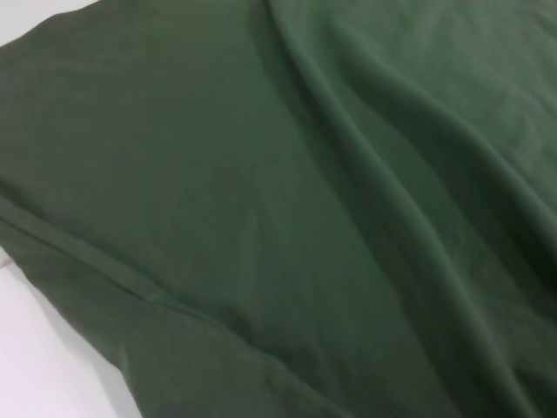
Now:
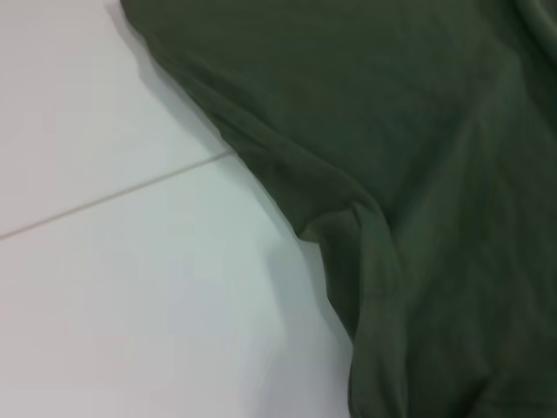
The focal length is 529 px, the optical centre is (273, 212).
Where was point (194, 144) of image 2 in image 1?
out of view
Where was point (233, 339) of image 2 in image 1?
out of view
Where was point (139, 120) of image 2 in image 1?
out of view
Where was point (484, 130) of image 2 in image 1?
[265, 204]
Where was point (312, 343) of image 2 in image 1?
out of view
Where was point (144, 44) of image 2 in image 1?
out of view
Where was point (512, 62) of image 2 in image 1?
[292, 125]
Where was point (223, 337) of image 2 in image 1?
out of view
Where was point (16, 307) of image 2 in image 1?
out of view
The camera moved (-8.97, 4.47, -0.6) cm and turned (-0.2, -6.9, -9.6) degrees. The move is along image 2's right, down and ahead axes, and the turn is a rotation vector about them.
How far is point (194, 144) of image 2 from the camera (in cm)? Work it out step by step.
Match in image 1: out of view, so can't triangulate
Estimated depth ≈ 32.9 cm
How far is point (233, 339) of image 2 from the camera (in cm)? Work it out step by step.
Match in image 1: out of view, so can't triangulate
Estimated depth ≈ 25.5 cm
